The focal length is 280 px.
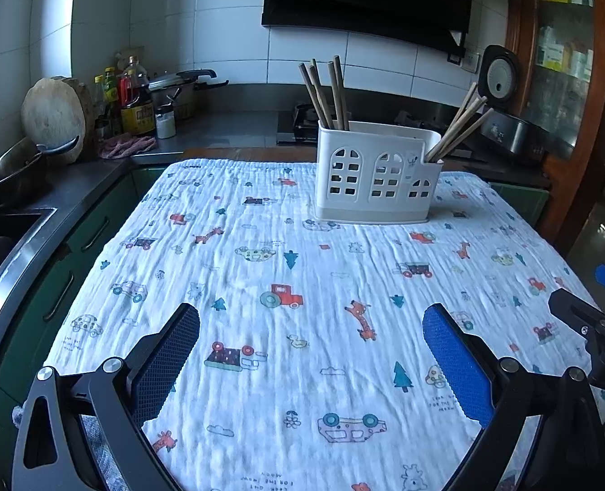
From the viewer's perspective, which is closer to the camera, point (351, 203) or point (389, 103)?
point (351, 203)

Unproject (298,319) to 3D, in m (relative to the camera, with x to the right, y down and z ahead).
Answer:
(-0.004, 0.075, 0.277)

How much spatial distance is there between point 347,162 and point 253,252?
0.17 m

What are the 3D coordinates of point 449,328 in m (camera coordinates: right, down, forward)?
(0.053, 0.031, 0.088)

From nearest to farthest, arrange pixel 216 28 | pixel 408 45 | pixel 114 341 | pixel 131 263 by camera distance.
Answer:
1. pixel 114 341
2. pixel 131 263
3. pixel 216 28
4. pixel 408 45

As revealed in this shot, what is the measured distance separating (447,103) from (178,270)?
4.494 ft

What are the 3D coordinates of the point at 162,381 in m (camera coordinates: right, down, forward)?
(-0.045, 0.044, 0.074)

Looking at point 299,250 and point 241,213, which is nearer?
point 299,250

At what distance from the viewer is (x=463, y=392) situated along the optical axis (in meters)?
0.07

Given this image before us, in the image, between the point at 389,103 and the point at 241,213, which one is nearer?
the point at 241,213

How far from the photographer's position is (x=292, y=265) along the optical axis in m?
0.34

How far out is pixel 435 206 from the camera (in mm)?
482

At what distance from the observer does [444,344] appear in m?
0.09

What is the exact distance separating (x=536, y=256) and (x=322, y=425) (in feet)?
1.48

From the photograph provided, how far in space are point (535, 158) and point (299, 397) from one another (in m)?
1.24

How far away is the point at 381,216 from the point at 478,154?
0.77m

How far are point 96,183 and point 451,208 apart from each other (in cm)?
80.0

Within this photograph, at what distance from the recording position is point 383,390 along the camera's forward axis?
217 millimetres

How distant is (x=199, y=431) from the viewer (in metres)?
0.18

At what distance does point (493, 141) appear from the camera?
0.90m

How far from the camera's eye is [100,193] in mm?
548

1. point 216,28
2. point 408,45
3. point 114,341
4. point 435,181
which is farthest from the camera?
point 408,45

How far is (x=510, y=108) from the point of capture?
957 mm
